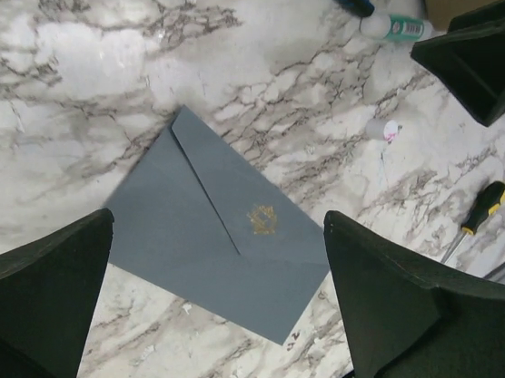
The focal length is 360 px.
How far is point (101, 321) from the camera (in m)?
0.237
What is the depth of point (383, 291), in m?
0.091
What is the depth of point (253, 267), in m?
0.294
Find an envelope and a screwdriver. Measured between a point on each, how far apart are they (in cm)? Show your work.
Envelope: at (205, 228), depth ≈ 26.2 cm
Screwdriver: at (491, 197), depth ≈ 46.7 cm
Gap across the image ≈ 36.3 cm
Depth gap = 46.7 − 26.2 = 20.5 cm
Distance = √(gap across the image² + depth gap²) = √(36.3² + 20.5²) = 41.7 cm
